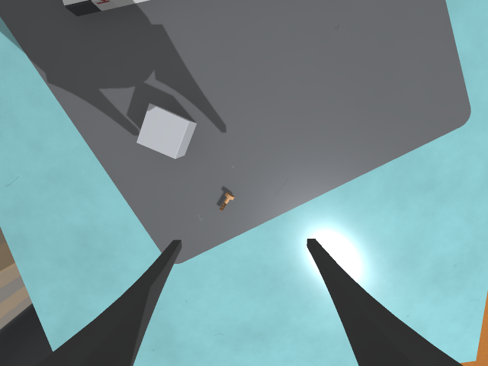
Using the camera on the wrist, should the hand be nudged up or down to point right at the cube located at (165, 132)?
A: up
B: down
A
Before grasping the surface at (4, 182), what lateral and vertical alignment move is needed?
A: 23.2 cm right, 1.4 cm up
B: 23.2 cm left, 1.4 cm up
B
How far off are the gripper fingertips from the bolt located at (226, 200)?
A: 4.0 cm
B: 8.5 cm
B
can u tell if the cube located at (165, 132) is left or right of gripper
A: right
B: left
B
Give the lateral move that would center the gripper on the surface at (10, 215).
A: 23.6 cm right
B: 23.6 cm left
B
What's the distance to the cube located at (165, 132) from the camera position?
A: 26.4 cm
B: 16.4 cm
B
